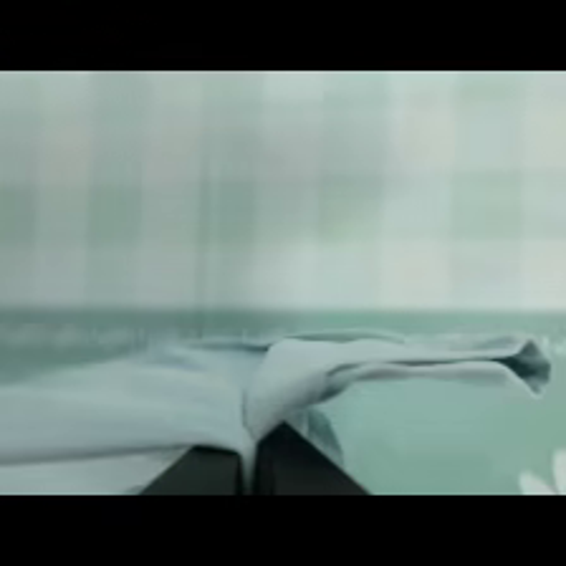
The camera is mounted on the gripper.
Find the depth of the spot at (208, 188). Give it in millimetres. around 384mm
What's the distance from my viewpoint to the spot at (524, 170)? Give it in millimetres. around 340mm
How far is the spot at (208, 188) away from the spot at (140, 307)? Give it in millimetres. around 91mm
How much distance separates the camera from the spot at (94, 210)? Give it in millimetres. around 398mm
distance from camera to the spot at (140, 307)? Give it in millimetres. around 387mm
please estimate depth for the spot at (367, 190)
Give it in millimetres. around 361mm
